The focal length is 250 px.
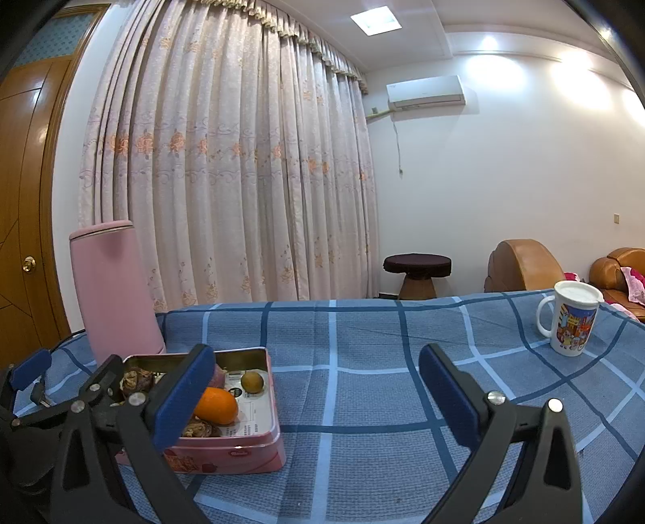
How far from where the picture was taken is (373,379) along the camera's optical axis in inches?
11.06

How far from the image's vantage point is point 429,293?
197.7 centimetres

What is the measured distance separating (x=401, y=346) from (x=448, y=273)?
72.18 inches

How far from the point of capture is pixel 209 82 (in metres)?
0.896

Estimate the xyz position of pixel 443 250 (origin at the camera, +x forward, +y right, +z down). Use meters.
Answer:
(2.267, 1.306, -0.258)

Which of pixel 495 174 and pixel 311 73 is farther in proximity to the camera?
pixel 495 174

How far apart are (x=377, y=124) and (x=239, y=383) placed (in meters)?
2.802

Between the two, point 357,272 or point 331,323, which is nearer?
point 331,323

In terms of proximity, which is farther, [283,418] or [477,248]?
[477,248]

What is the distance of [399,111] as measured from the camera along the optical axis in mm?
2104

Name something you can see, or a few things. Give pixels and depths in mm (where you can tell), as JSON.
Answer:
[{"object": "pink tin box", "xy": [242, 458], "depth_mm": 146}, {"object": "white printed mug", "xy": [571, 323]}, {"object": "tall pink kettle", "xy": [115, 290], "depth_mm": 263}]

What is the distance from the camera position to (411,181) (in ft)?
7.463

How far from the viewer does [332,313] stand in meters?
0.367

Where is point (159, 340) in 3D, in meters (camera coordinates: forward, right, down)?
(0.342, -0.257, 0.106)

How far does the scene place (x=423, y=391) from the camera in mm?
243

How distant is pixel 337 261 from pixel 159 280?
140.2 cm

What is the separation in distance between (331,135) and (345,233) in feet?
2.868

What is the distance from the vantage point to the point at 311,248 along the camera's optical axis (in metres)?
1.694
